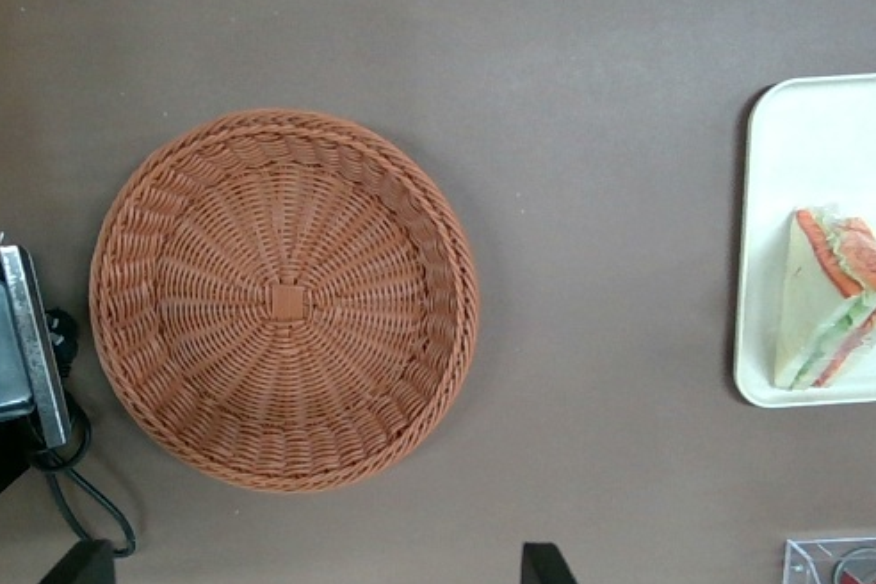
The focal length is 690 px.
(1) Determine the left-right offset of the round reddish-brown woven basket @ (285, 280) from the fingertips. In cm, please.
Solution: left: 5.7
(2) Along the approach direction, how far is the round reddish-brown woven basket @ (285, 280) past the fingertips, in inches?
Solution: 15.6
